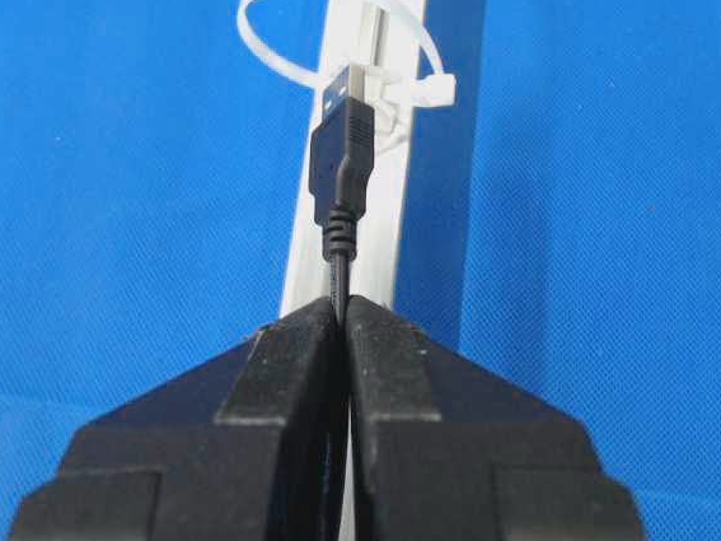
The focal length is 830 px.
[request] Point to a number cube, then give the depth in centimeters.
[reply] I don't see the number cube anywhere in the frame.
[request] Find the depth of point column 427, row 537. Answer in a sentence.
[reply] In this image, the depth of point column 427, row 537 is roughly 7.6 centimetres.
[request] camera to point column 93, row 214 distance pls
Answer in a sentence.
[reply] As far as I can tell, point column 93, row 214 is 25.0 centimetres from the camera.
